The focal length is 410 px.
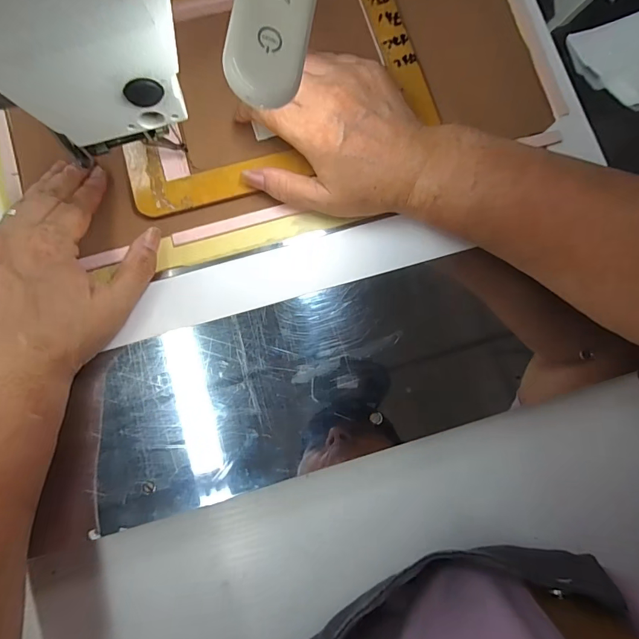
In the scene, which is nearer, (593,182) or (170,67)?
(170,67)

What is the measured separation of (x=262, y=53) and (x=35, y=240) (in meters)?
0.188

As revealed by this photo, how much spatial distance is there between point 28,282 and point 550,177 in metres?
0.315

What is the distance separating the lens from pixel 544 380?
0.353 m

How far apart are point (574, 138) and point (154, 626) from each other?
470 mm

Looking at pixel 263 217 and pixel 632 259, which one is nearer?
pixel 632 259

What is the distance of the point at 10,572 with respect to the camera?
0.784 ft

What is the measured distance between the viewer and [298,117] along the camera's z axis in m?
0.252

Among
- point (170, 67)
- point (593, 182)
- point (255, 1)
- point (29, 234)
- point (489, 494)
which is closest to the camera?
point (255, 1)

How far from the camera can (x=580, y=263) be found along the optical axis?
0.231 meters

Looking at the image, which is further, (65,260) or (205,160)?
(205,160)

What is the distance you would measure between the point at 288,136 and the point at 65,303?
0.573 ft

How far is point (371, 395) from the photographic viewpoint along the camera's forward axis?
2.032 feet

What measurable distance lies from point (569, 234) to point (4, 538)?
0.362 meters

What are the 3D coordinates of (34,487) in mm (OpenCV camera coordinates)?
(-173, 102, 258)

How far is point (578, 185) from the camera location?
8.75 inches

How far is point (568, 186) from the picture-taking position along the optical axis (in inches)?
8.85

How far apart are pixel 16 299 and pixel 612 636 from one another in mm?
359

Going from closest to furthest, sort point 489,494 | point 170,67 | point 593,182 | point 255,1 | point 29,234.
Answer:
1. point 255,1
2. point 170,67
3. point 593,182
4. point 29,234
5. point 489,494

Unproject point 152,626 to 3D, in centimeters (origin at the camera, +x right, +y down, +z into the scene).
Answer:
(-11.1, 20.6, 28.1)

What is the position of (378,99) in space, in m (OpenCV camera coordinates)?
(0.038, -0.140, 0.256)

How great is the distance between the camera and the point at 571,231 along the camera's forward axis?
22.6 centimetres

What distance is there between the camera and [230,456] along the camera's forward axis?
11.06 inches
